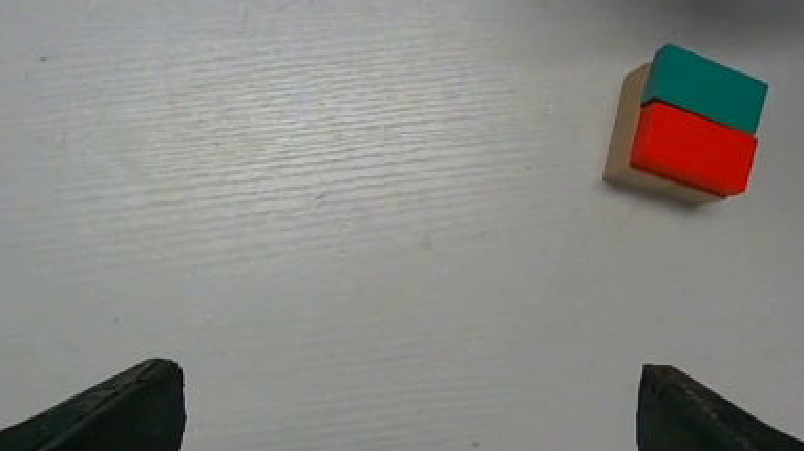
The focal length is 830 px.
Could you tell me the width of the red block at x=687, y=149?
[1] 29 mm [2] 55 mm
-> [1] 29 mm
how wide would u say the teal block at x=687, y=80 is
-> 24 mm
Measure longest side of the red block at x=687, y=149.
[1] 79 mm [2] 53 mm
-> [2] 53 mm
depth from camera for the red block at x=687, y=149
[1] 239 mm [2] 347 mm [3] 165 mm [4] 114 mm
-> [2] 347 mm
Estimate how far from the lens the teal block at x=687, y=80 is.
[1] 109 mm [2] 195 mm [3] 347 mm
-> [3] 347 mm
